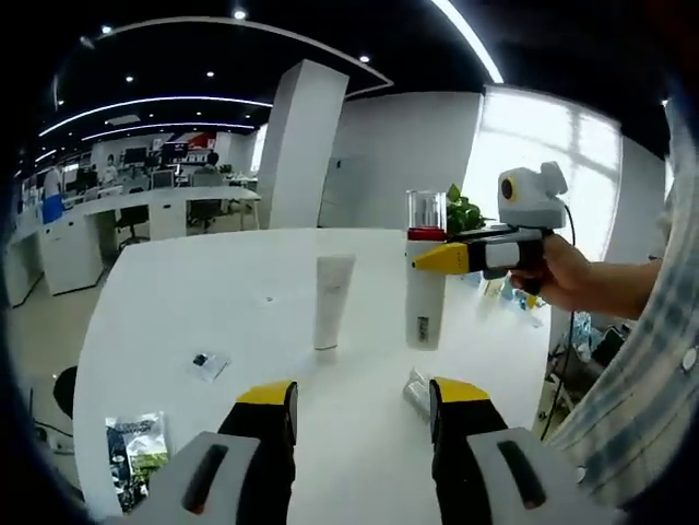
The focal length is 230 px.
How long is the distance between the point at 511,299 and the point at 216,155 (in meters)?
3.98

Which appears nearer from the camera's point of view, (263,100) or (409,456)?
(409,456)

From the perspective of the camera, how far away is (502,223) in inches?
9.24

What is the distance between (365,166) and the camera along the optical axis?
3.09 meters

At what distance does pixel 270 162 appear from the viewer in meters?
2.38

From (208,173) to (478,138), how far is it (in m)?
3.53

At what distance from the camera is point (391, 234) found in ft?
4.68

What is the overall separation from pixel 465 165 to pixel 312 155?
1.77 m

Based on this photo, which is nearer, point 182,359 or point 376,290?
point 182,359

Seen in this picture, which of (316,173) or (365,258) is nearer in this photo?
(365,258)

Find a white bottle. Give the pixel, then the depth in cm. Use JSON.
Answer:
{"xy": [423, 306], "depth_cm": 22.1}

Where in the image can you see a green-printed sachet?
(137, 443)

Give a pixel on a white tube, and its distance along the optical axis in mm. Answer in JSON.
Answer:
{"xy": [331, 302], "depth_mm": 331}

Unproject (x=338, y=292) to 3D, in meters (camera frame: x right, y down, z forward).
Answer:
(-0.032, 0.022, 0.331)

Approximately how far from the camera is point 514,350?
494mm

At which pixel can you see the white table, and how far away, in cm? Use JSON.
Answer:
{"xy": [218, 306], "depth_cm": 43.6}

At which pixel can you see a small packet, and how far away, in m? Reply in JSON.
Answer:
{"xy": [204, 362], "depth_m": 0.296}

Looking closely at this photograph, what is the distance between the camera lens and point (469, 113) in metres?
1.92

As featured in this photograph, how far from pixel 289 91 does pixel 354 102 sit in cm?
146.7

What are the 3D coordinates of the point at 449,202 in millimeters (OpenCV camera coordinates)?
(445, -369, 1050)

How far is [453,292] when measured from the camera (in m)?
0.78

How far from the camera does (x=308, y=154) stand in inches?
95.31
